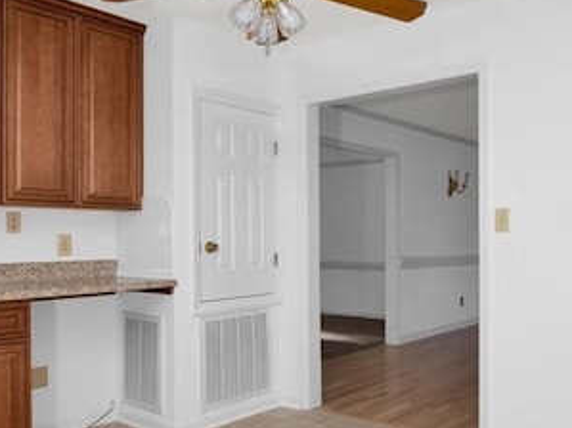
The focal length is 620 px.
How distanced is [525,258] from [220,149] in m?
1.90

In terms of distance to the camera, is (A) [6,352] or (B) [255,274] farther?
(B) [255,274]

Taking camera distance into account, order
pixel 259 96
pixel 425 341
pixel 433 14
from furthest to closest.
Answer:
1. pixel 425 341
2. pixel 259 96
3. pixel 433 14

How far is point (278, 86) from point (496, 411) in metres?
2.47

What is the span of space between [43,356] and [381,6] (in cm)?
270

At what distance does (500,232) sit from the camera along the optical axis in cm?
306

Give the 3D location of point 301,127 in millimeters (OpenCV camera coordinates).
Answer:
(119, -569, 4106)

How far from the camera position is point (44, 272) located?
3.63 m

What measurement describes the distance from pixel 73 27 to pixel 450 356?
4.07m

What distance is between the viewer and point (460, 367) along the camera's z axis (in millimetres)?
5058

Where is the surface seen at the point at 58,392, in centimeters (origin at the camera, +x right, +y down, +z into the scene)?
(-127, 103, 369)

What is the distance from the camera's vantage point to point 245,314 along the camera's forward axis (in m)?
3.93

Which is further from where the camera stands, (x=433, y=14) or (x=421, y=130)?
(x=421, y=130)

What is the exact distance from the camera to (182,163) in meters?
3.65

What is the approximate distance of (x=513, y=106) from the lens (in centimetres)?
303

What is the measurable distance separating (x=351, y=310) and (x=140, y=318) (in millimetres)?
4815

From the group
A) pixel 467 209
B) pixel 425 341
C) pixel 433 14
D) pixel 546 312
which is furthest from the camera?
pixel 467 209

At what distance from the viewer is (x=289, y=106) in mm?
4170

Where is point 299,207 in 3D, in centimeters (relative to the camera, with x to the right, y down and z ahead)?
(11, -4, 411)

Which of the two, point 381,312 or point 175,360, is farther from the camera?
point 381,312

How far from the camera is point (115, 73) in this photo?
3.70 metres

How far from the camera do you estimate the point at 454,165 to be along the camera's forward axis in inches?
296

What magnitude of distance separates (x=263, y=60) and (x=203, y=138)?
2.52 ft
